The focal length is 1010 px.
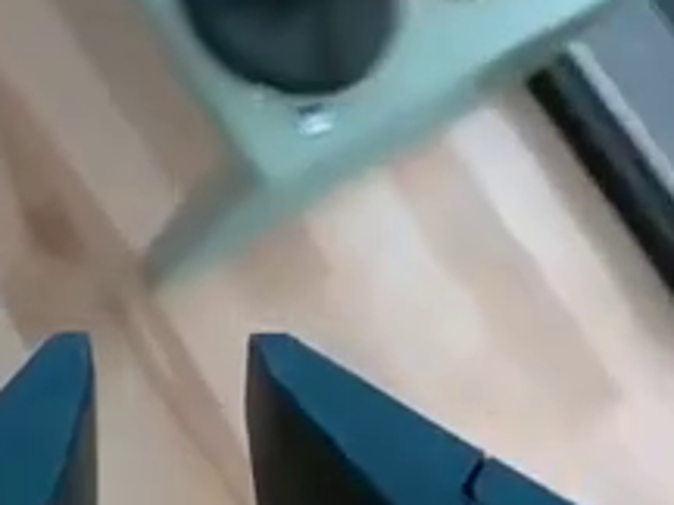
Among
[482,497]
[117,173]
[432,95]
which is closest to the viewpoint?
[482,497]

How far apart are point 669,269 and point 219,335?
220mm

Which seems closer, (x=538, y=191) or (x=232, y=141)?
(x=232, y=141)

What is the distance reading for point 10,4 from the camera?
0.42 meters

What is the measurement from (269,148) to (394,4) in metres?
0.06

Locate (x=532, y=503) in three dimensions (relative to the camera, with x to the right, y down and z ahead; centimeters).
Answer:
(1.3, 1.7, 7.4)

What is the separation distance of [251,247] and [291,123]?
5.56 inches

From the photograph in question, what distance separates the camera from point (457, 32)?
1.094 ft

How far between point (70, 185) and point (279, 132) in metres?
0.14

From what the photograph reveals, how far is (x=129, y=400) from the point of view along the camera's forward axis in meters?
0.39

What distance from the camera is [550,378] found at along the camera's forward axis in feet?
1.56

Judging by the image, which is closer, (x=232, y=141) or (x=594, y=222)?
(x=232, y=141)

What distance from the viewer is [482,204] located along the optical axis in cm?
48.8

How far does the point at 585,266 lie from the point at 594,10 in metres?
0.15

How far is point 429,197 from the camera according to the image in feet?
1.57

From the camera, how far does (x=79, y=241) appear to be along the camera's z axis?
15.85 inches

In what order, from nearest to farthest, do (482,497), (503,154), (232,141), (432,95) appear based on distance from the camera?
(482,497), (232,141), (432,95), (503,154)

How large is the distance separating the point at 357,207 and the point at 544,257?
0.300 feet

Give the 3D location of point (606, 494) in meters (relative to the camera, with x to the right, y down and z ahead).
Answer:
(0.109, 0.101, 0.469)

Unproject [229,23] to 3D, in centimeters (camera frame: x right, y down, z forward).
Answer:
(-3.1, -6.5, 28.9)

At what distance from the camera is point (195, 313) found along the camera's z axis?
16.33 inches

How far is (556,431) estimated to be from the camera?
46.9cm

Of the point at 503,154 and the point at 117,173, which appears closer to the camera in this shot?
the point at 117,173
